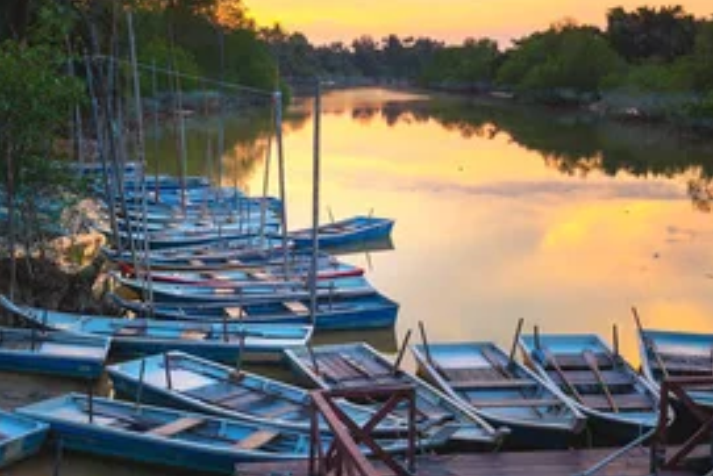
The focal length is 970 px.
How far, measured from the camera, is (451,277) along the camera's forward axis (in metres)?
28.0

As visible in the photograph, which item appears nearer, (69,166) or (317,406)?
(317,406)

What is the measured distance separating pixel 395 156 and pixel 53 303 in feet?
144

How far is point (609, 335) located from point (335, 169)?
34093mm

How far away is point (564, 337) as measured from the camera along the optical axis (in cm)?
1803

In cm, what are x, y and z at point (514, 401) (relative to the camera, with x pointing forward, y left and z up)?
(1524, -233, -245)

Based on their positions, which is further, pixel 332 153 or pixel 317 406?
pixel 332 153

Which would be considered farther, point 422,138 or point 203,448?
point 422,138

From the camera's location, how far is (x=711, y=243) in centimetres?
3340

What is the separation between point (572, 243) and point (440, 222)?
17.9 ft

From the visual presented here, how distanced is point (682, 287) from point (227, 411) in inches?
668

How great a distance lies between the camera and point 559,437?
1417 cm

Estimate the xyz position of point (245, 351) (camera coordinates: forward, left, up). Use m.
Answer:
(17.42, 2.01, -2.04)

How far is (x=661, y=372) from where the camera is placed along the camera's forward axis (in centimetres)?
1668

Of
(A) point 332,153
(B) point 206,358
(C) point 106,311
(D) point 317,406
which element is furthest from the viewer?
(A) point 332,153

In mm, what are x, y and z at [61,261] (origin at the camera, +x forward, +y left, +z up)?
(22344, 6995, -575)

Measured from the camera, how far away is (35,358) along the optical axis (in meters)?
16.2

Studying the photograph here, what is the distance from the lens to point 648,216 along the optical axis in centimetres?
3864

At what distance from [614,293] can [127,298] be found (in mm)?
12681

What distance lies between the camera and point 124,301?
20987 mm

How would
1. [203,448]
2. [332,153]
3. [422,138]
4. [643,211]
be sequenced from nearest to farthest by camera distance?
1. [203,448]
2. [643,211]
3. [332,153]
4. [422,138]

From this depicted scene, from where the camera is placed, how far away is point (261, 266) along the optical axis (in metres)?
24.5

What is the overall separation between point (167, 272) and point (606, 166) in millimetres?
37487
